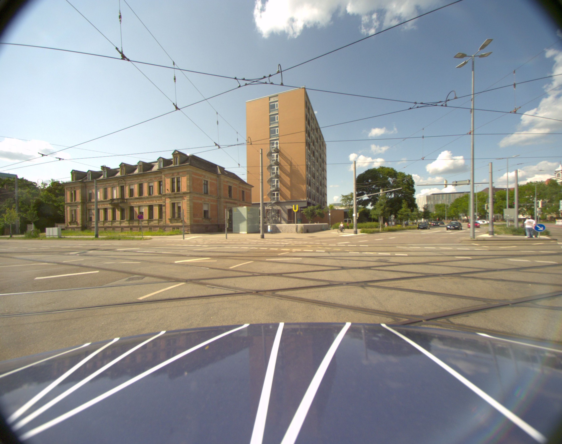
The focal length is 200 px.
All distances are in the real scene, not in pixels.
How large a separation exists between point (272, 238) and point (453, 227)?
33.0 meters

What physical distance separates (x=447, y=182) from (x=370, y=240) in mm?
11552

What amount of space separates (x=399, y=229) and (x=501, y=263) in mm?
33739

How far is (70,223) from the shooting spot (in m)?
43.2

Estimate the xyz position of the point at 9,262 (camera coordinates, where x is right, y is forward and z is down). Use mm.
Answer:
(-13304, 9622, 1847)

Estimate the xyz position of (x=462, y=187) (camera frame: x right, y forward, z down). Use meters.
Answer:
(19.46, 21.32, -3.96)

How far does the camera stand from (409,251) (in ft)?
37.3

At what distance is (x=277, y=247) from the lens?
13.4 m

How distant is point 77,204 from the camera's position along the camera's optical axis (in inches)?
1661

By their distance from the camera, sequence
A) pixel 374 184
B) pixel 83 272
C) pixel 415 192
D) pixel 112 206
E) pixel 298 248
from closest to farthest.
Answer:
pixel 83 272 → pixel 298 248 → pixel 112 206 → pixel 415 192 → pixel 374 184

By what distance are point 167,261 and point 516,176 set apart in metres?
35.4

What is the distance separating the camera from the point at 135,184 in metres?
36.8

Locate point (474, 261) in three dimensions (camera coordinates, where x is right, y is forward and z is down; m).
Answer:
(8.17, 8.41, 1.59)

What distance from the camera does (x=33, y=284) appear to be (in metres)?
5.69

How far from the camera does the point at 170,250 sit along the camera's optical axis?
42.2ft

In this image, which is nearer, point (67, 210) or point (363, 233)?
point (363, 233)

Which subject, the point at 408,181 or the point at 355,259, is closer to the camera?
the point at 355,259

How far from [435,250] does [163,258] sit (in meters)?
15.1

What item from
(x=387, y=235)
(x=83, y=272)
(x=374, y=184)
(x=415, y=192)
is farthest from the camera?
(x=374, y=184)

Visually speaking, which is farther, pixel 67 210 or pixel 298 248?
pixel 67 210

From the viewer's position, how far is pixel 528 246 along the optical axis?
1292 cm

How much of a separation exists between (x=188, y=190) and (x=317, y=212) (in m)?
30.8

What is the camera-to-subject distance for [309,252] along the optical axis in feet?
37.5
